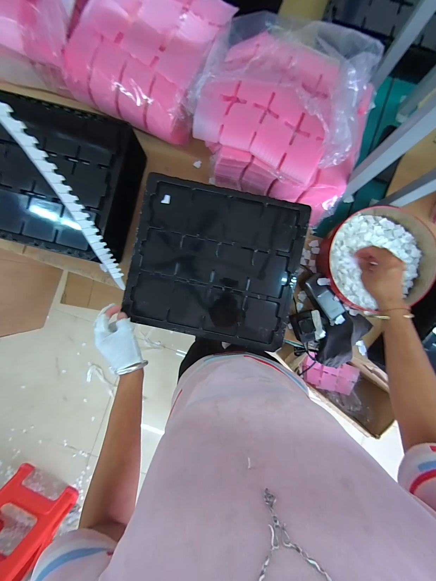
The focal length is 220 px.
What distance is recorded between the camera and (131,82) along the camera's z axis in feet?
1.75

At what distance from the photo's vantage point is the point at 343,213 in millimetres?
654

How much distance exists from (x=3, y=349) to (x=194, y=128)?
5.478 ft

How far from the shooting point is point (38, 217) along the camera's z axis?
1.694ft

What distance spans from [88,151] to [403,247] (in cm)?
85.6

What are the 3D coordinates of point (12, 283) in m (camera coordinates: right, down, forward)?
(-1.024, -0.036, 1.091)

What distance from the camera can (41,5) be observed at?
0.46 meters

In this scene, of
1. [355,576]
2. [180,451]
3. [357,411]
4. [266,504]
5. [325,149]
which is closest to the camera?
[355,576]

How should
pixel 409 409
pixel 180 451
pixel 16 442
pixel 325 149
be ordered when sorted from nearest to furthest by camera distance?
pixel 180 451
pixel 409 409
pixel 325 149
pixel 16 442

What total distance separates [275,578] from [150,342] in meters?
1.32

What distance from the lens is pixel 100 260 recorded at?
531 millimetres

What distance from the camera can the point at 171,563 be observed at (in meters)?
0.15

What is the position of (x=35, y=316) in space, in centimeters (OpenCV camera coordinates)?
(-106.0, 14.8, 127.3)

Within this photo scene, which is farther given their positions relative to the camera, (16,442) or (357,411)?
(16,442)

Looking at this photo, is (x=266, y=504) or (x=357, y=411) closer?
(x=266, y=504)

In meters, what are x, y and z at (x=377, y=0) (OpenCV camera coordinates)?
(0.433, -0.788, 0.595)

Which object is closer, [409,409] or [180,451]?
[180,451]

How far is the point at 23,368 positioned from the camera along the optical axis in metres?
1.39

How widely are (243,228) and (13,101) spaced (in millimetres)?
611

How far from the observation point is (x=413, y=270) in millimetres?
615

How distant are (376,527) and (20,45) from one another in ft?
3.06

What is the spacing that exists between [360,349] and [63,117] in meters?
0.98

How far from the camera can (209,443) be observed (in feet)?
0.74
